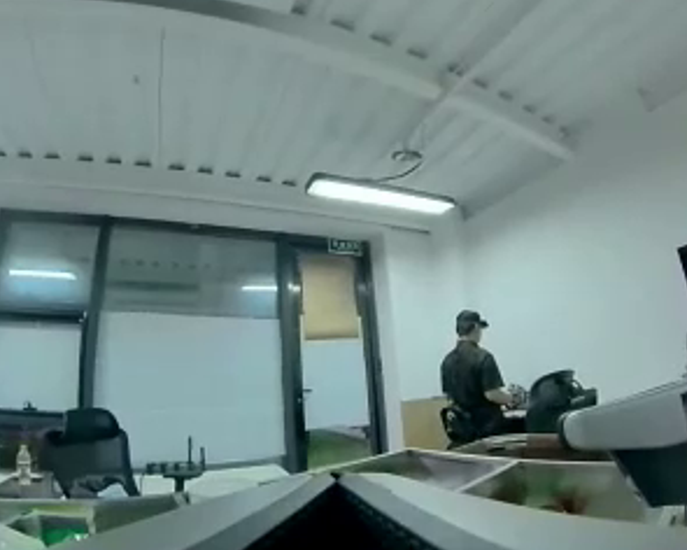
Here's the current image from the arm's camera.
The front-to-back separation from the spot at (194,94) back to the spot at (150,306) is 0.7 m.
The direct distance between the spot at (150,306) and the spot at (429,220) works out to 2.9 m.
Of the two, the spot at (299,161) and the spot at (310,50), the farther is the spot at (299,161).
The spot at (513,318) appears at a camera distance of 3.1 m.
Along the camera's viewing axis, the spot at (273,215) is 3.3 m out.
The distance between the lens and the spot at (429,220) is 3.9 m.
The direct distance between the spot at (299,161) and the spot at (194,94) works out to 1.1 m.
